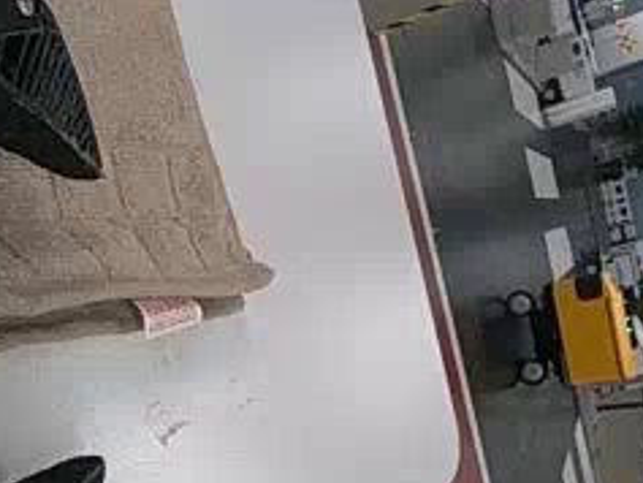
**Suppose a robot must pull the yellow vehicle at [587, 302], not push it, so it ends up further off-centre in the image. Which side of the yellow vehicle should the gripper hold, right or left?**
right

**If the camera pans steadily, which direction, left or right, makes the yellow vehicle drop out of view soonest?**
left

